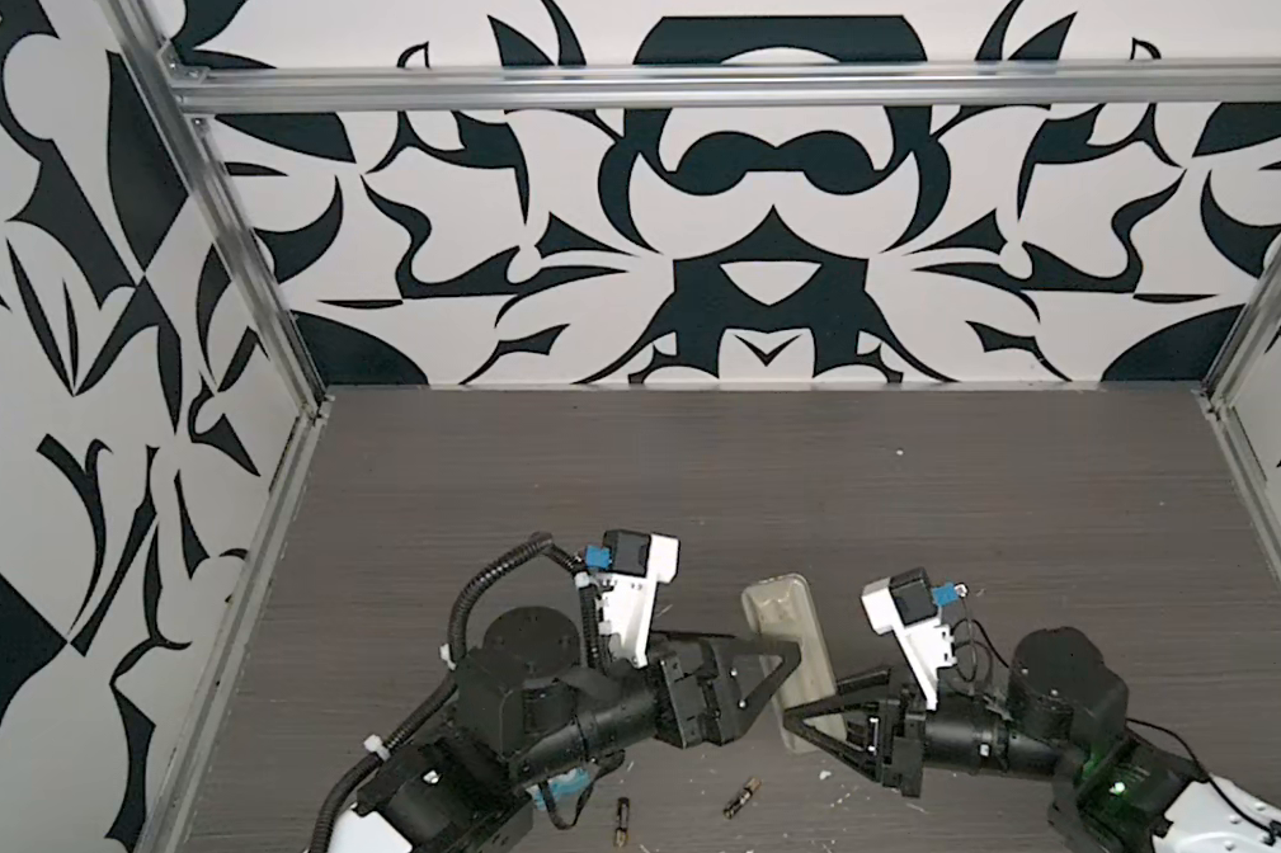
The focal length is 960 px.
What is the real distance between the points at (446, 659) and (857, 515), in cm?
64.2
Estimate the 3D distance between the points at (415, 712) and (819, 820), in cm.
43.9
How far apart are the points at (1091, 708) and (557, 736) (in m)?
0.33
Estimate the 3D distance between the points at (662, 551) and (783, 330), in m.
0.59
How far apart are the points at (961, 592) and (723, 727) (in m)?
0.19
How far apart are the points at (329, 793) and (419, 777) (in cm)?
4.9
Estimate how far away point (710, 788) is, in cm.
89.8
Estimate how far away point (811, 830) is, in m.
0.88
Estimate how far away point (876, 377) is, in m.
1.27
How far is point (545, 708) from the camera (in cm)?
56.3
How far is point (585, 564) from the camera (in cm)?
64.7
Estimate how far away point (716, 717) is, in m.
0.61
